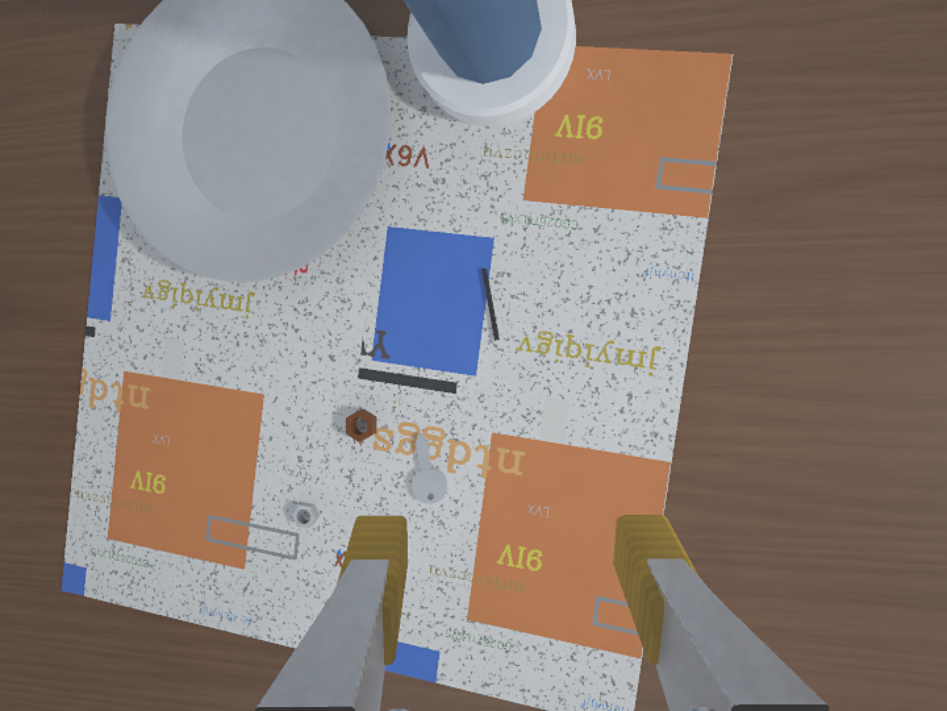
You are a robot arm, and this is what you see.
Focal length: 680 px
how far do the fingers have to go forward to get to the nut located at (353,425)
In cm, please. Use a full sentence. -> In the pointing direction, the distance still to close between the jaws and the nut located at (353,425) is 24.9 centimetres.
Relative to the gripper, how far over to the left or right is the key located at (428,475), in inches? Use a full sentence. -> The off-center distance of the key located at (428,475) from the gripper centerline is 1.2 inches left.
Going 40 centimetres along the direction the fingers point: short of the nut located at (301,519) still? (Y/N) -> N.
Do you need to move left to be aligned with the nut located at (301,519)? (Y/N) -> Y.
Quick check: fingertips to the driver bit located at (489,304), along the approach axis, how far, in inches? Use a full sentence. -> The approach depth from the fingertips to the driver bit located at (489,304) is about 9.9 inches.
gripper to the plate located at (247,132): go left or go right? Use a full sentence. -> Aligning the TCP with the plate located at (247,132) requires a shift to the left.
